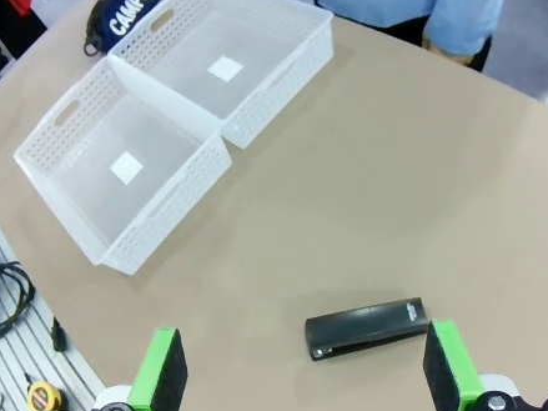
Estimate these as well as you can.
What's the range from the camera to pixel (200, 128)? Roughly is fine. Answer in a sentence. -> The distance between the lens and pixel (200, 128) is 57 cm.
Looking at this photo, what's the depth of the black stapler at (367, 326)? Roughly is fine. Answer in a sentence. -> The black stapler at (367, 326) lies at roughly 40 cm from the camera.
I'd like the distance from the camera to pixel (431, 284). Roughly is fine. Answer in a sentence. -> Pixel (431, 284) lies at roughly 44 cm from the camera.
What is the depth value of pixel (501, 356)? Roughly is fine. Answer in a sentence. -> Pixel (501, 356) has a depth from the camera of 38 cm.
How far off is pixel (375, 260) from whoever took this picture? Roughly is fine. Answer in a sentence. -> The distance between the lens and pixel (375, 260) is 47 cm.
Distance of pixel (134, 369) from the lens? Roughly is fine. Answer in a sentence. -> The camera is separated from pixel (134, 369) by 49 cm.
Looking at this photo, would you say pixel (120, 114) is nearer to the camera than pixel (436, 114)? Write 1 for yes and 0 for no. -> 0
